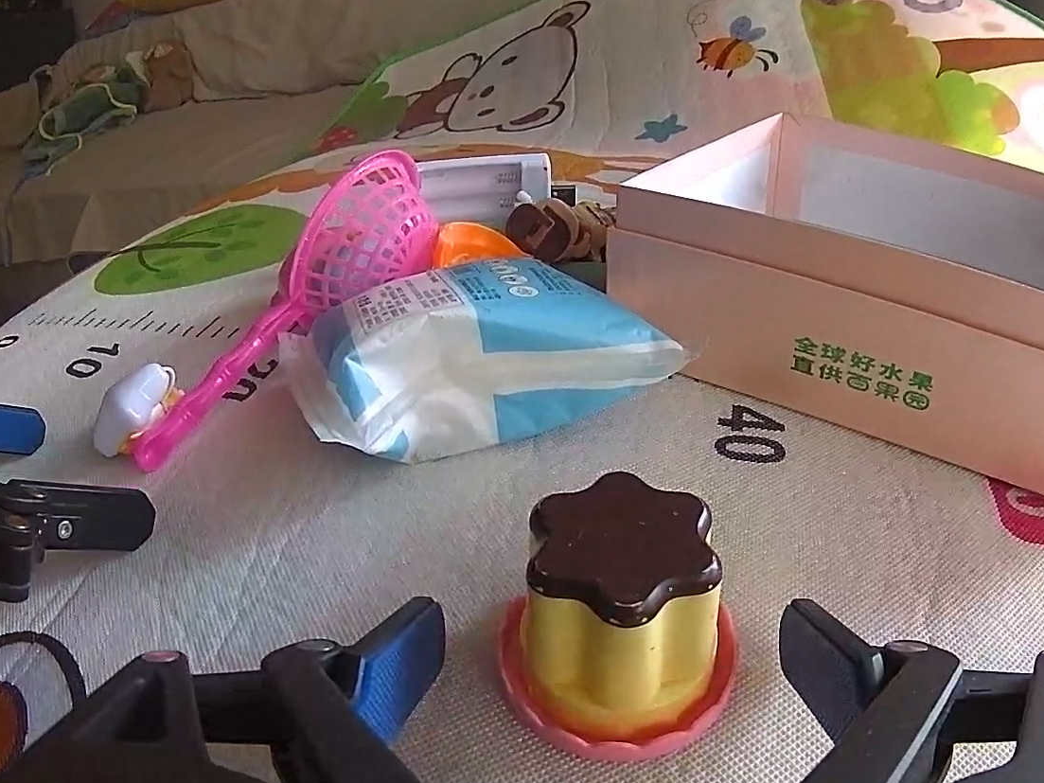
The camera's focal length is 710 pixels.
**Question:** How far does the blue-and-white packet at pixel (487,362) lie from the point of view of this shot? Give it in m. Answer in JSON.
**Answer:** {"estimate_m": 0.210}

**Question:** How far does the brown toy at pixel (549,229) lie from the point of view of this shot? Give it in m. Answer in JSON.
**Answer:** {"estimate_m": 0.292}

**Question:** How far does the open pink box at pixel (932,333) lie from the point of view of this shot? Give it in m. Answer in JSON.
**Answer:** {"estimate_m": 0.202}

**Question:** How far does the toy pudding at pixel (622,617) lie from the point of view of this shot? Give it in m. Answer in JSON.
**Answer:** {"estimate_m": 0.112}

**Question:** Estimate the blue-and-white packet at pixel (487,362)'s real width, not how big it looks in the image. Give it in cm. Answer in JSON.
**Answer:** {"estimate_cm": 5.9}

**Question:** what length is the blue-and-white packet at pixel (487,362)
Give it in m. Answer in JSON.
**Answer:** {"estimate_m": 0.109}

